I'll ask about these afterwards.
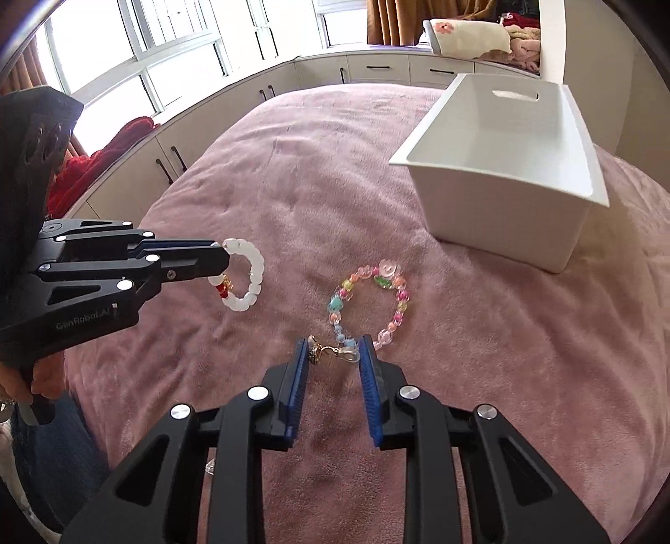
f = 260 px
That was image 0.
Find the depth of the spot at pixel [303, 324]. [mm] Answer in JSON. {"value_mm": 218}
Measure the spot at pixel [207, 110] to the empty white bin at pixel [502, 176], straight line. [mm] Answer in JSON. {"value_mm": 1151}
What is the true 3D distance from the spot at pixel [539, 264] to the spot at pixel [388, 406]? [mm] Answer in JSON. {"value_mm": 208}
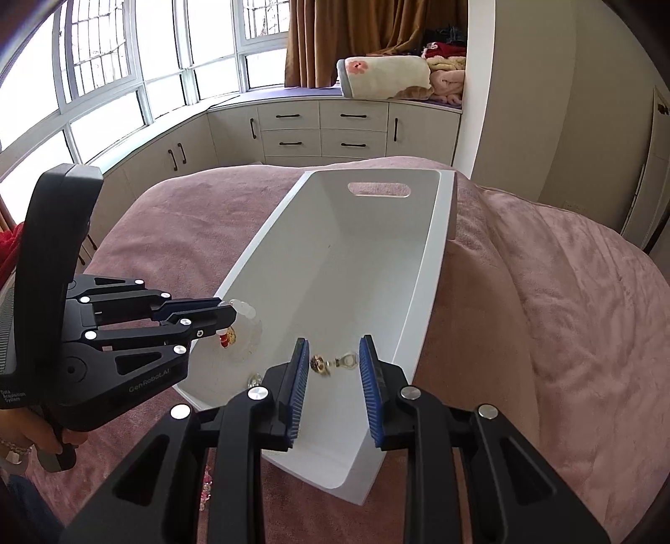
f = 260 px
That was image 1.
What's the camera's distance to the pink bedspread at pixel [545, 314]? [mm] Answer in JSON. {"value_mm": 262}
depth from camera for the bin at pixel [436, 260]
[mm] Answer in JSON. {"value_mm": 171}
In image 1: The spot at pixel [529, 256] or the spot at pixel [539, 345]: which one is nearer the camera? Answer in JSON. {"value": "spot at pixel [539, 345]"}
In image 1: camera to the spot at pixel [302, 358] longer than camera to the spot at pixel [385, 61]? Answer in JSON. {"value": false}
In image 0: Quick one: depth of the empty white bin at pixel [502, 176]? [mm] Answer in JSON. {"value_mm": 142}
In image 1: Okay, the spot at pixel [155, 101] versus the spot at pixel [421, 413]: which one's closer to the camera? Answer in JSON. {"value": "spot at pixel [421, 413]"}
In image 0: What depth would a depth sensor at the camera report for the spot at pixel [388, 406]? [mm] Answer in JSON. {"value_mm": 73}
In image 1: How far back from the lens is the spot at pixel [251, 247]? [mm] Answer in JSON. {"value_mm": 245}
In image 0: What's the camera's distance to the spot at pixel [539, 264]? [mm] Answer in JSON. {"value_mm": 181}
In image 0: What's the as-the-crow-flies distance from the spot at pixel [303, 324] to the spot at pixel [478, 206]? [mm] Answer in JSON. {"value_mm": 178}
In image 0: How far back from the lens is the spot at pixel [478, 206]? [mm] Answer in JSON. {"value_mm": 181}
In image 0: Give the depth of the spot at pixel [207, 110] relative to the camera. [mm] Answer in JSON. {"value_mm": 828}
